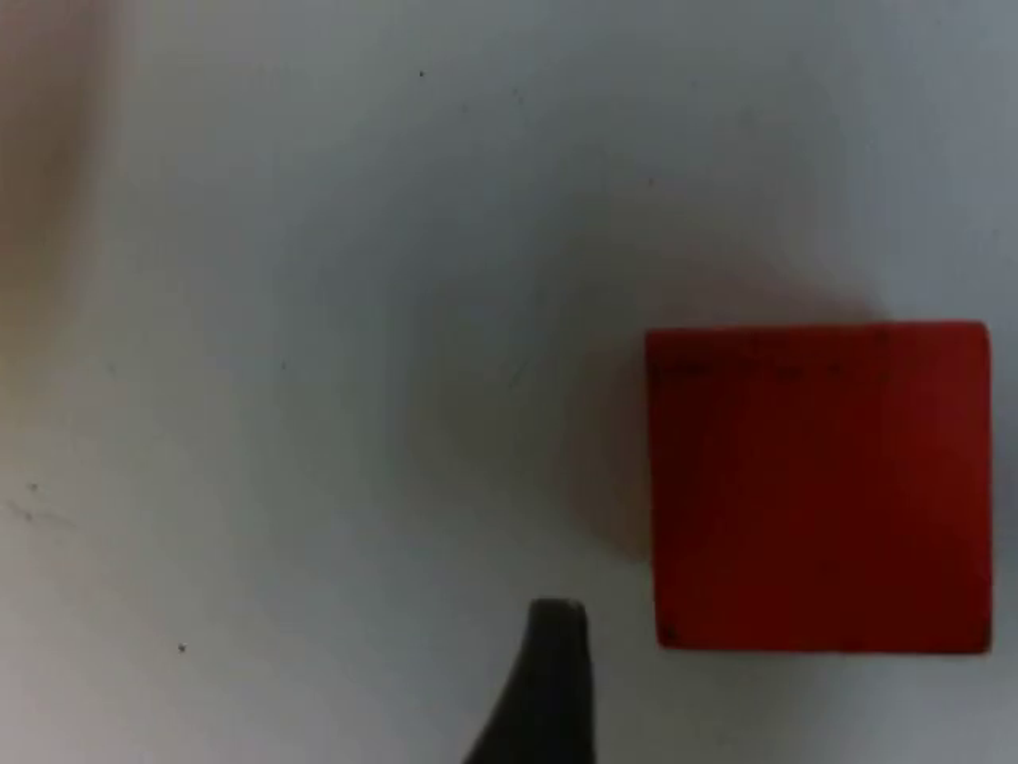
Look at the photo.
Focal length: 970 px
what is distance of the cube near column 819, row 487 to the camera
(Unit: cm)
14.6 cm
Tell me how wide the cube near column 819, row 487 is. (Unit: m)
0.049 m
